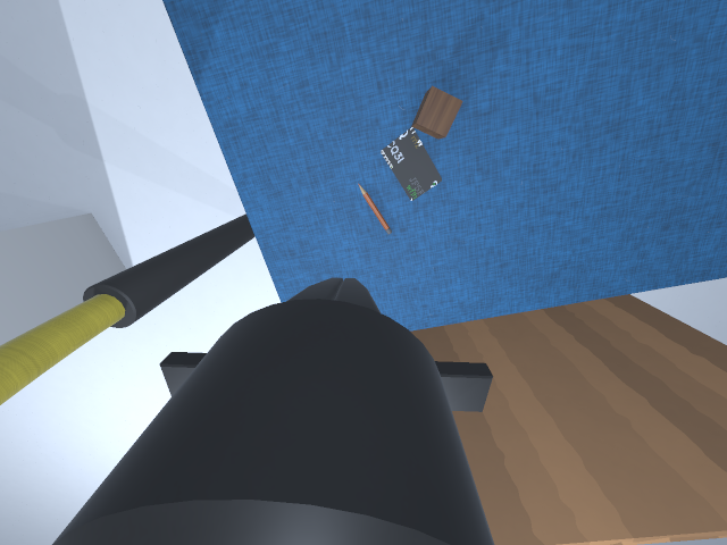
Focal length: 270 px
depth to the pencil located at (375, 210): 407 mm
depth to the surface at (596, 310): 832 mm
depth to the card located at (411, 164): 386 mm
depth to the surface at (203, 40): 334 mm
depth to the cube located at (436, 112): 325 mm
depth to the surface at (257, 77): 348 mm
